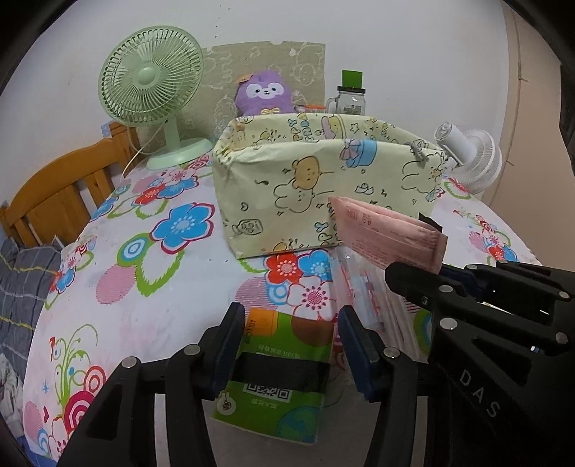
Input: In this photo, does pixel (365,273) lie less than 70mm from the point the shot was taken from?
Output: No
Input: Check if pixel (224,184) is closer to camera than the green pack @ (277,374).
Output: No
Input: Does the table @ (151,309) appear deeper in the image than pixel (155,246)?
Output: No
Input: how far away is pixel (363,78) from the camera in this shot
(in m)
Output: Approximately 0.504m
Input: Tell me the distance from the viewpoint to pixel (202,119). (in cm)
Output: Approximately 50.3cm
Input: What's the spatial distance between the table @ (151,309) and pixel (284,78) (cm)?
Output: Approximately 62.8cm
